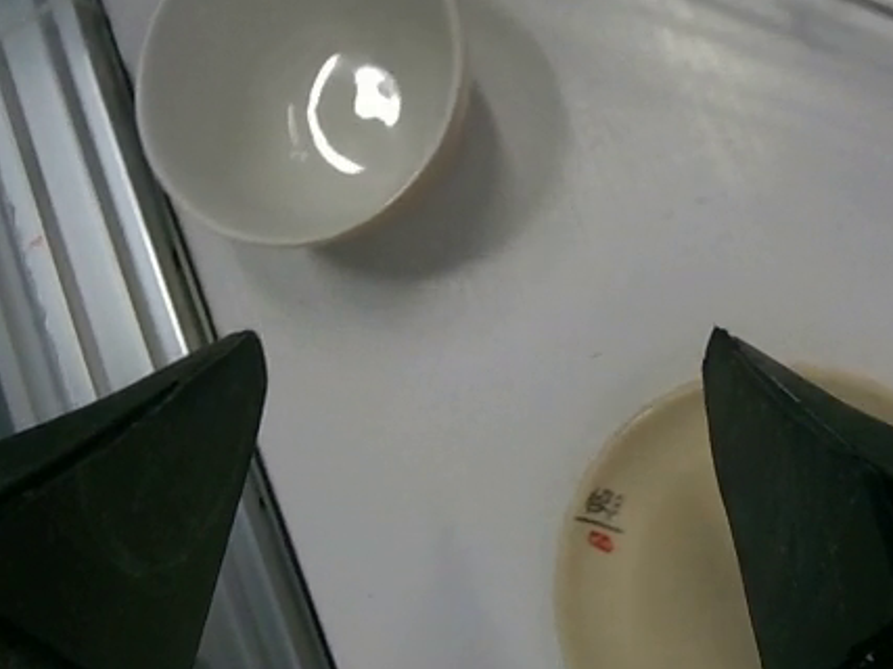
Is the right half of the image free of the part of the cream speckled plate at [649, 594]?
No

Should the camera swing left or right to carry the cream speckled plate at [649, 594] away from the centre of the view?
Left

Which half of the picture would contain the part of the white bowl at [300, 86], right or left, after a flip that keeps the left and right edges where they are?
Left

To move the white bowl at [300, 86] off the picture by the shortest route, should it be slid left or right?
Left

